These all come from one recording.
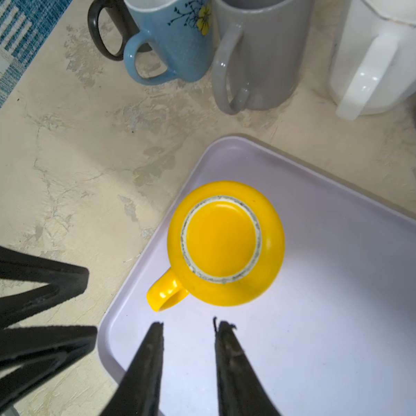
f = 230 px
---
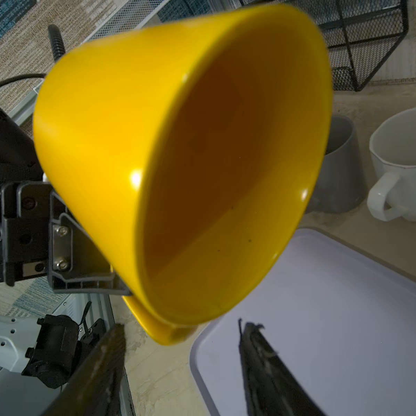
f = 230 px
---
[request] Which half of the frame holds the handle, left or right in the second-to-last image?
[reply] right
